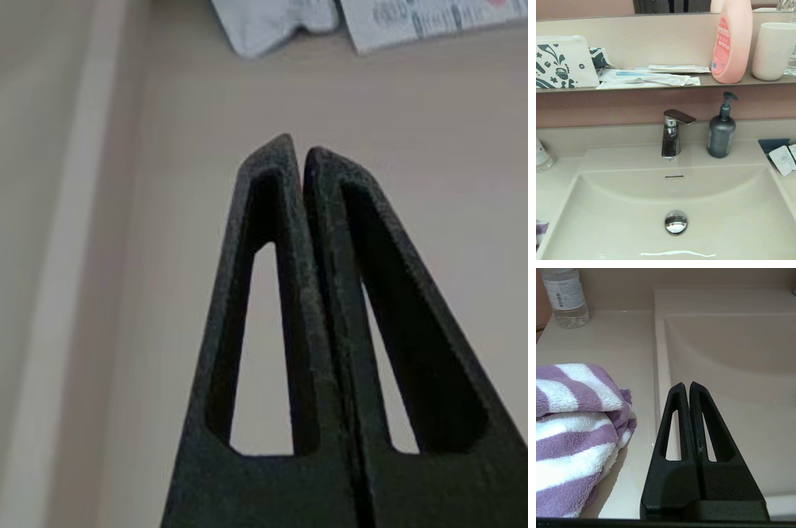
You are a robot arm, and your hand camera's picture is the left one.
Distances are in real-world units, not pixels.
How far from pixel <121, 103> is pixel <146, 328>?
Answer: 4.3 in
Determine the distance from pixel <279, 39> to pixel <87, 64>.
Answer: 5.1 in
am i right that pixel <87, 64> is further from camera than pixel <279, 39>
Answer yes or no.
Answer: no
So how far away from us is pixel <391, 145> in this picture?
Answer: 17.6 in
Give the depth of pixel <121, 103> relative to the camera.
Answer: 16.3 in
